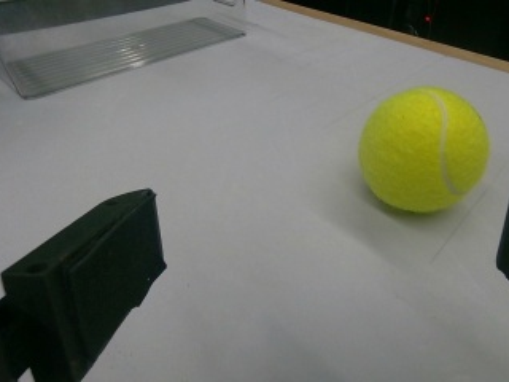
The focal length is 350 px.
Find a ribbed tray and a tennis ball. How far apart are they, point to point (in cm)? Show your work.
Ribbed tray: at (43, 74), depth ≈ 29.2 cm
Tennis ball: at (423, 142), depth ≈ 15.9 cm
Offset across the image ≈ 28.6 cm
Depth offset = 29.2 - 15.9 = 13.3 cm
Total distance = sqrt(offset across the image^2 + depth offset^2) = sqrt(28.6^2 + 13.3^2) = 31.5 cm
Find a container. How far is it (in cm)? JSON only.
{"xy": [53, 43], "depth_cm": 28.5}
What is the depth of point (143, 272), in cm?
7.9
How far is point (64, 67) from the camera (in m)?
0.301
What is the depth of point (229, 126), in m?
0.262
